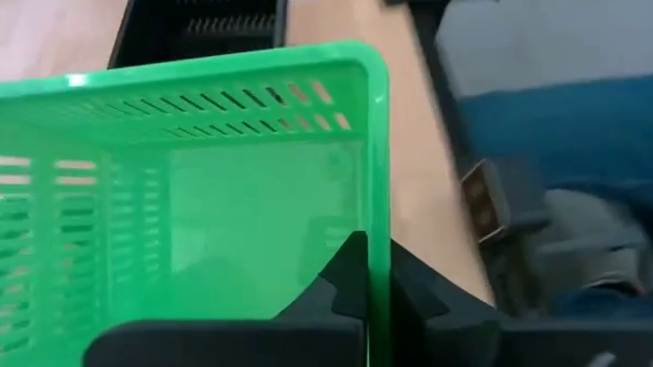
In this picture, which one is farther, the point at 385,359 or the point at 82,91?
the point at 82,91

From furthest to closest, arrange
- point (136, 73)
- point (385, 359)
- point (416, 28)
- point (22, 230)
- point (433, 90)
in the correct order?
point (416, 28)
point (433, 90)
point (22, 230)
point (136, 73)
point (385, 359)

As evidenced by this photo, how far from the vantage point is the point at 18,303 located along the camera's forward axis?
0.473 feet

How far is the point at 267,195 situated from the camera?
0.16 m

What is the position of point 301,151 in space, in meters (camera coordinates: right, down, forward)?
(-0.011, -0.014, 0.161)

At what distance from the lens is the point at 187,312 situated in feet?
0.56

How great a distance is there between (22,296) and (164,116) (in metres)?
0.10

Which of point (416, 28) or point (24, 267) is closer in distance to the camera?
point (24, 267)

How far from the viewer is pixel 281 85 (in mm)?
103

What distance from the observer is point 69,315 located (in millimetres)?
161

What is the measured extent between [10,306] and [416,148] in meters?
0.24

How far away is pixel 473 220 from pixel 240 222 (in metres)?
0.16

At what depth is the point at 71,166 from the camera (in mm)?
163

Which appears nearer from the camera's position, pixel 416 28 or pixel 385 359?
pixel 385 359

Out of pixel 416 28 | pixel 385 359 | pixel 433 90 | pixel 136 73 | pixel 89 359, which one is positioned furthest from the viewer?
pixel 416 28

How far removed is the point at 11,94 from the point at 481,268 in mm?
247

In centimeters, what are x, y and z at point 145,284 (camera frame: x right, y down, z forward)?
(-9.0, 5.0, 17.4)

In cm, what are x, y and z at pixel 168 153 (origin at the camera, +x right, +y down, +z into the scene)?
(-7.8, -1.5, 17.6)

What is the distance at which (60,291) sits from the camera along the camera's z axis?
0.16 meters

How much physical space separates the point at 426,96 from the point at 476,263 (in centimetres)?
13.7

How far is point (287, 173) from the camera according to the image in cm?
16.2

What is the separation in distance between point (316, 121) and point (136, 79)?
0.199ft

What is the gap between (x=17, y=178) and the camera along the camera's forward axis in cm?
14.7
